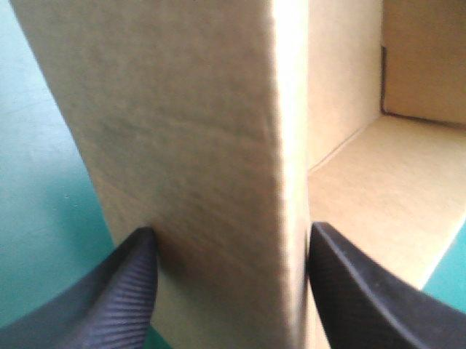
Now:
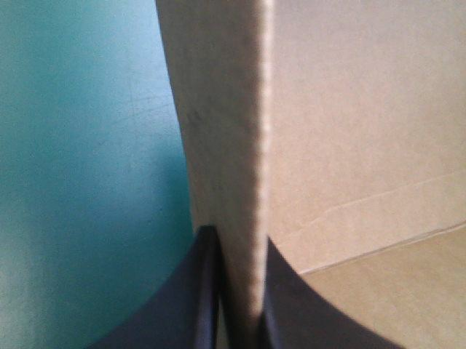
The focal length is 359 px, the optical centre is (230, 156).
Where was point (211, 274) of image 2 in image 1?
on the gripper
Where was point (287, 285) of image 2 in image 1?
on the gripper
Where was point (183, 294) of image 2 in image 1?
on the gripper
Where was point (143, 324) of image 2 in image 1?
on the gripper
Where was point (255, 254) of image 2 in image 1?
moved
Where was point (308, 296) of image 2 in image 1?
on the gripper
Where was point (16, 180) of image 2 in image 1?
out of view
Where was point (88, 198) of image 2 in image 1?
out of view
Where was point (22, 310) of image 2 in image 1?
out of view
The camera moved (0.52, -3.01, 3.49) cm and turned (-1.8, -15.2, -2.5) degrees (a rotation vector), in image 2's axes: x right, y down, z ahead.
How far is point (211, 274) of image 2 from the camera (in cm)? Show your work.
In image 1: it moves with the camera, so can't triangulate
Estimated depth ≈ 8.7 cm
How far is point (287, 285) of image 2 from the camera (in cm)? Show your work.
In image 1: it moves with the camera, so can't triangulate
Estimated depth ≈ 8.0 cm
